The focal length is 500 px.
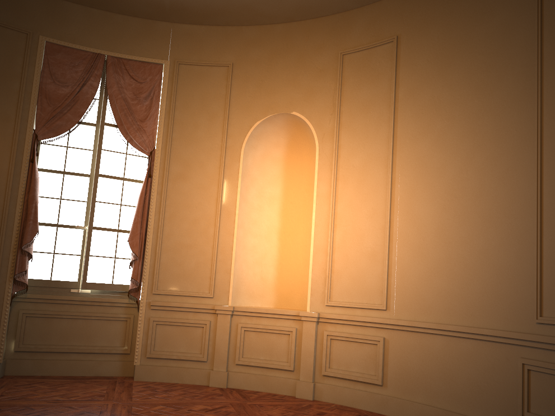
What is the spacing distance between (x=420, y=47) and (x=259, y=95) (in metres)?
1.94

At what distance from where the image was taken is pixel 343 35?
5.65m

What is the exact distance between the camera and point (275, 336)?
536cm

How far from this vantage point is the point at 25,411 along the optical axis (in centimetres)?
399

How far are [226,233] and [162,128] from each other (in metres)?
1.48

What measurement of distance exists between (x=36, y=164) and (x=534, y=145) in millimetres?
4944

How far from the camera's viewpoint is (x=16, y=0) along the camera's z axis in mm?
5740

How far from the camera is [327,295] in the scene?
5.15 m

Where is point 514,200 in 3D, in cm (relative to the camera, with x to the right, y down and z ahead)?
(185, -6, 380)

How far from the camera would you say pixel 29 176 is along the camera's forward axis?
5545mm

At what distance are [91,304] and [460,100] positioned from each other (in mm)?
4515

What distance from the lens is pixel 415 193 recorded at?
4707 millimetres

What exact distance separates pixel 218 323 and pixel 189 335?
0.39m

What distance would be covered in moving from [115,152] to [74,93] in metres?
0.77

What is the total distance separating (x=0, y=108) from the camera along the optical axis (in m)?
5.53

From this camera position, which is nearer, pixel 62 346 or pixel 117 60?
pixel 62 346

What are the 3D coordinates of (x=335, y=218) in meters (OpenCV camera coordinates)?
(0.62, 0.11, 5.29)

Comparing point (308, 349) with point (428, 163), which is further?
point (308, 349)

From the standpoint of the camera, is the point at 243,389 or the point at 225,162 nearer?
the point at 243,389

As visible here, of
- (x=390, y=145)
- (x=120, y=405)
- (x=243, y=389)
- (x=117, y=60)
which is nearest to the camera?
(x=120, y=405)

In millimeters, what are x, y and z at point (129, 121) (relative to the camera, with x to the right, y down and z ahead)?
(-1734, -1009, 5985)

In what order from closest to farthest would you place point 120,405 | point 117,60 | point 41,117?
point 120,405, point 41,117, point 117,60

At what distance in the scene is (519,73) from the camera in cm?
394
